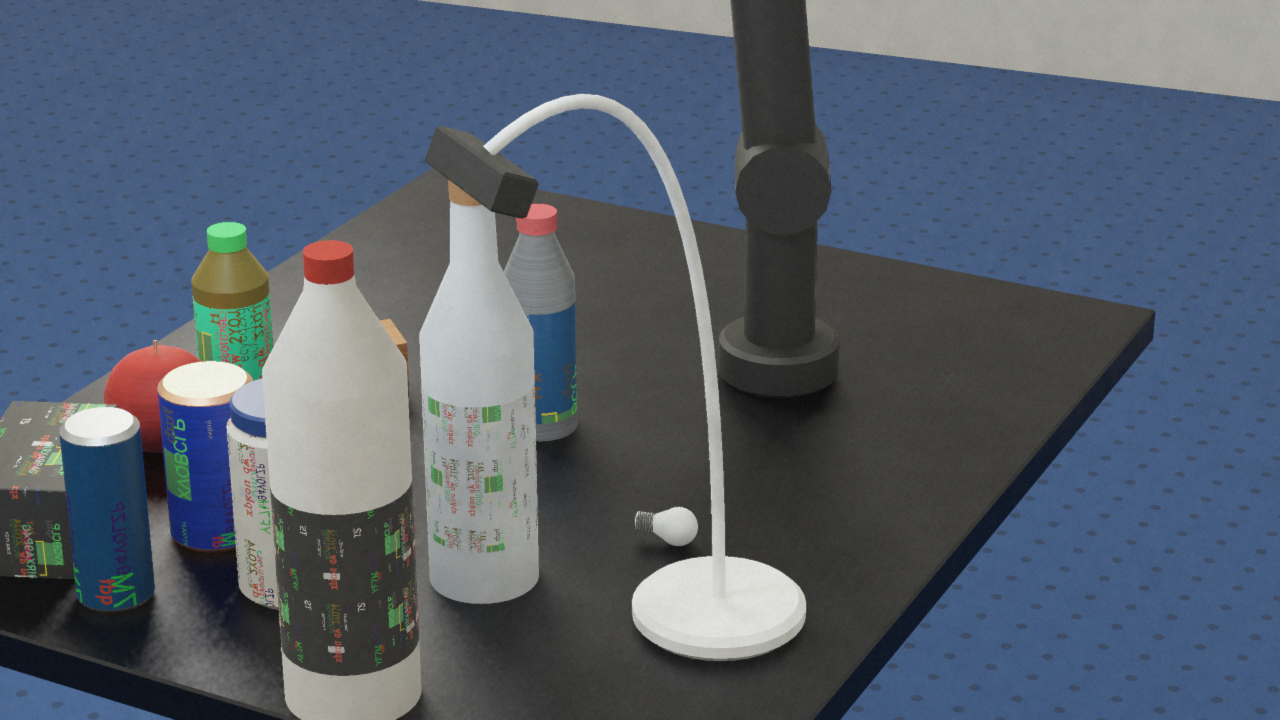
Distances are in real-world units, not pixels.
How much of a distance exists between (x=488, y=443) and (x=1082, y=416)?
0.569 metres

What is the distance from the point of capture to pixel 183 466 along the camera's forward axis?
6.262ft

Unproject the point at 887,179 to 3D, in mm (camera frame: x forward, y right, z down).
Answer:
(4321, 390, -284)

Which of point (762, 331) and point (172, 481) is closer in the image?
point (172, 481)

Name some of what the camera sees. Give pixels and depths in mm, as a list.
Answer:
- bottle (232,302): 2118 mm

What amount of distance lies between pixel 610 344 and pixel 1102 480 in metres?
1.322

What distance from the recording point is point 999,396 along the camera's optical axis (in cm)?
215.8

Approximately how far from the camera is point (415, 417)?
2129mm

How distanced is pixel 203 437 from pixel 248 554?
0.316 ft

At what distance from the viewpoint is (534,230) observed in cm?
203.0

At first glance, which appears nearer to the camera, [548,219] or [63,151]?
[548,219]

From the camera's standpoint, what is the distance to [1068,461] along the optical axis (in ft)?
11.353

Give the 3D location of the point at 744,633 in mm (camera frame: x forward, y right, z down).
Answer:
(1803, 69, 180)

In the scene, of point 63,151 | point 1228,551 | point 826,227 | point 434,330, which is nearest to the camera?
point 434,330

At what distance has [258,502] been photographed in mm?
1828

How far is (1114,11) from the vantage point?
15.326 feet

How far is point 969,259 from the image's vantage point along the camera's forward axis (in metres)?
4.036

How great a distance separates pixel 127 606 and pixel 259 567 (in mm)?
96
